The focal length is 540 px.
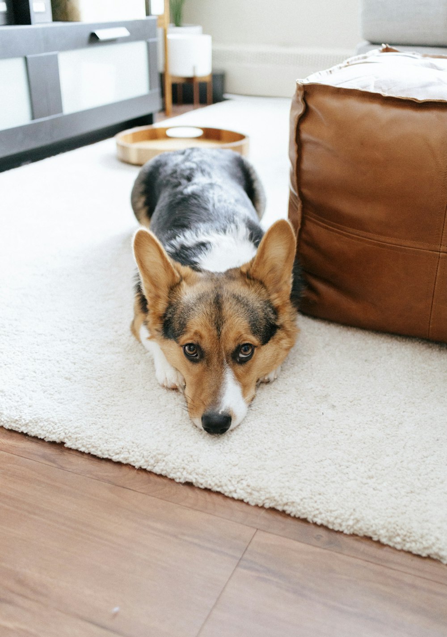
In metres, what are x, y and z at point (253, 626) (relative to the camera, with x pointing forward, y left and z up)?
(1.10, -0.06, -0.62)

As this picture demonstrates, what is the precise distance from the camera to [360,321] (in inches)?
84.5

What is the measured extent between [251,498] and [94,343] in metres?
0.97

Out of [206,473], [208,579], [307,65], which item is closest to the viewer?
[208,579]

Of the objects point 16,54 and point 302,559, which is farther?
point 16,54

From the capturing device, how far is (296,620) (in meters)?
1.11

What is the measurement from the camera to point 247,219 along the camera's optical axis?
7.39 ft

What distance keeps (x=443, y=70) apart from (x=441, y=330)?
1122 mm

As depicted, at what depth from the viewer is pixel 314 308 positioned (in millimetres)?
2258

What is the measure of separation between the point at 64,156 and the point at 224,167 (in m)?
2.52

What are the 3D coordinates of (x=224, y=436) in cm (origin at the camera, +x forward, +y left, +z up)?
(162, 0, -35)

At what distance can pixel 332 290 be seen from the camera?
217 cm

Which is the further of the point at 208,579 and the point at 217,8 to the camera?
the point at 217,8

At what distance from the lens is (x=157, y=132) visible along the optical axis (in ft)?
15.2

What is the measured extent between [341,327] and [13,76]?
321cm

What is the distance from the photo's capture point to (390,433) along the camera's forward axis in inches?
64.1

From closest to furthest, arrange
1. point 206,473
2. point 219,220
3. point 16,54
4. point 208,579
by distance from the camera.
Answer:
point 208,579, point 206,473, point 219,220, point 16,54

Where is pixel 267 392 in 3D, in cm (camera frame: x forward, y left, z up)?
(183, -15, -25)

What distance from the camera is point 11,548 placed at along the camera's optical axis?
1262 millimetres

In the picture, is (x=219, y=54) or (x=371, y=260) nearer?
(x=371, y=260)

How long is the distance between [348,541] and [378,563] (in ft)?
0.28

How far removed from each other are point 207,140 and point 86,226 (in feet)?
5.96

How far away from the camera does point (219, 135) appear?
4.57 metres
